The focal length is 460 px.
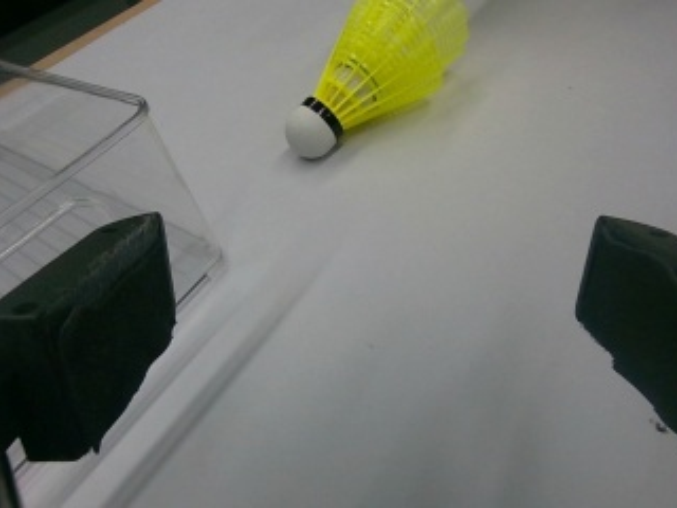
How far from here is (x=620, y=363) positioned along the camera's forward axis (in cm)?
8.2

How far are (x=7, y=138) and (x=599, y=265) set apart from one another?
338 millimetres

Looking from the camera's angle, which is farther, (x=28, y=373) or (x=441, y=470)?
(x=441, y=470)

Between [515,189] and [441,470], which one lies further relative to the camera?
[515,189]

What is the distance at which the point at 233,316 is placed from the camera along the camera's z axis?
184 millimetres

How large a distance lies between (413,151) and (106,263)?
0.595 feet

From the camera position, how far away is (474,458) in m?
0.132

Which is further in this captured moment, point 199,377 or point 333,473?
point 199,377

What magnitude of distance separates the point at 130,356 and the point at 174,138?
0.755ft

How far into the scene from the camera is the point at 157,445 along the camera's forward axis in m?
0.154

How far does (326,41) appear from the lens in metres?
0.334

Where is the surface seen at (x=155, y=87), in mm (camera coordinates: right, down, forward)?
(-135, -123, 338)

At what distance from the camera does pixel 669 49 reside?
24.8 centimetres

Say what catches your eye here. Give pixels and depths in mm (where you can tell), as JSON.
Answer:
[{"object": "loose shuttlecock", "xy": [381, 64], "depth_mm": 229}, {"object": "clear plastic tray", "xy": [30, 180]}]

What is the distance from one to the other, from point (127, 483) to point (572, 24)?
1.101 feet

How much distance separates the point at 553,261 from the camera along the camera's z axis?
17.2 cm

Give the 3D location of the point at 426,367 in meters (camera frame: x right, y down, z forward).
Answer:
(0.030, 0.038, 0.154)

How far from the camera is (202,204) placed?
0.235 m
